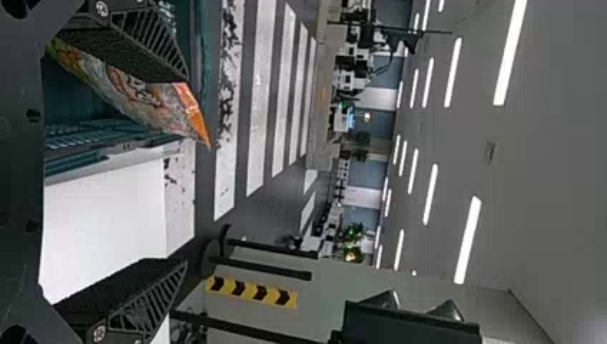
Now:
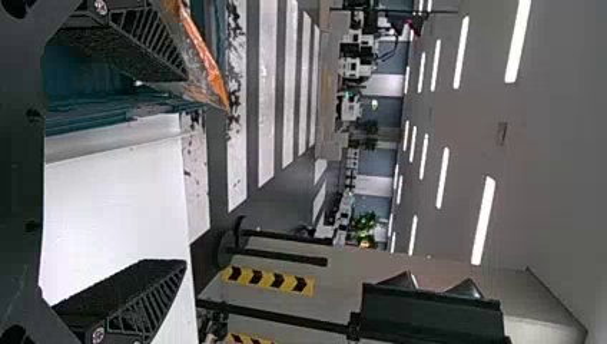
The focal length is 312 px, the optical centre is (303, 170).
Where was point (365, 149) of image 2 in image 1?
[356, 160]
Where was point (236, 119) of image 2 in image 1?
[227, 128]
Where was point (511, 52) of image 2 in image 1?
[501, 76]
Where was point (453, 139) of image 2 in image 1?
[442, 156]
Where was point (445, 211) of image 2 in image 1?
[432, 228]
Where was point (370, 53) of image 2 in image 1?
[364, 67]
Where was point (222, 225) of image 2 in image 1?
[207, 234]
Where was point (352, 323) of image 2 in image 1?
[333, 341]
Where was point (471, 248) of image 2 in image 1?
[455, 267]
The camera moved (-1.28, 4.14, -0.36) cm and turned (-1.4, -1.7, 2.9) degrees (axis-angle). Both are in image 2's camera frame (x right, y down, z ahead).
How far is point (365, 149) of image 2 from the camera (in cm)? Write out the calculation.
In image 1: (356, 160)
Lens distortion: small
Without the rotation = (356, 160) rotated by (1.4, 1.7, -2.9) degrees = (365, 149)
Disparity in x = 365 - 365 = 0 px, too small to triangulate
Depth by eye ≈ 1500.5 cm
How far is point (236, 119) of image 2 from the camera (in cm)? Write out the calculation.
In image 1: (227, 128)
Lens distortion: small
Without the rotation = (227, 128) rotated by (1.4, 1.7, -2.9) degrees = (234, 124)
Disparity in y = 124 - 119 = 5 px, too small to triangulate
Depth by eye ≈ 267.2 cm
